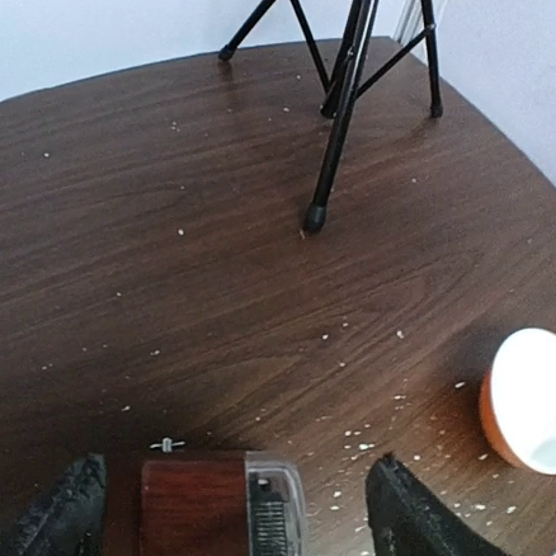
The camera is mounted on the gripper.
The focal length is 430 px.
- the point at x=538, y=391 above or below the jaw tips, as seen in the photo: above
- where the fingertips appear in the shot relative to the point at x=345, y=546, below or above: above
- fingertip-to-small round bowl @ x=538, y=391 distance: 0.328 meters
